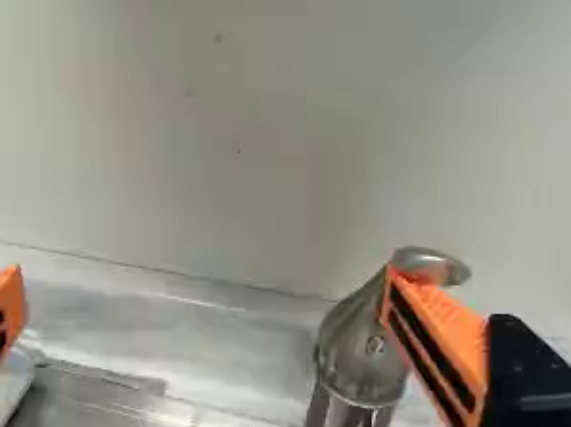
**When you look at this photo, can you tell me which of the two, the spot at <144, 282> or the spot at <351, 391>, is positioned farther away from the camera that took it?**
The spot at <144, 282>

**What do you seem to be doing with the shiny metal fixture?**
Reaching for or moving its handle

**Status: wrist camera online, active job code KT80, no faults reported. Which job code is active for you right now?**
The active job code is KT80.

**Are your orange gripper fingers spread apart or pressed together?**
Spread apart

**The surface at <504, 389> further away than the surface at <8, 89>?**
No

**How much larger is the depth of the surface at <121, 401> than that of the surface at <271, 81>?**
~4.4 inches

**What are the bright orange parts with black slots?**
Gripper fingers

